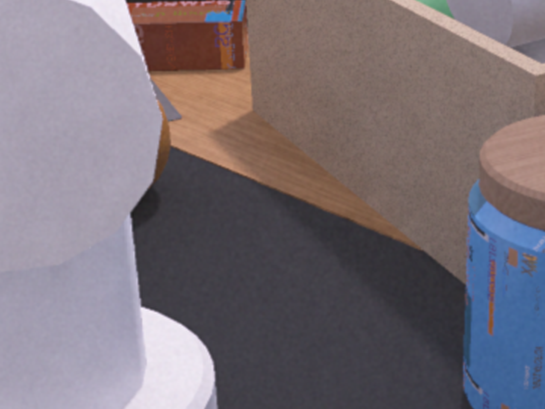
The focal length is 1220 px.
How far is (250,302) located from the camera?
576 millimetres

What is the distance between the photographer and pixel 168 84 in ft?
2.74

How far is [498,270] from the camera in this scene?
0.44 meters

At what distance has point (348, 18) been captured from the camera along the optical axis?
0.63 m

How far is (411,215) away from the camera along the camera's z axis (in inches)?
24.20
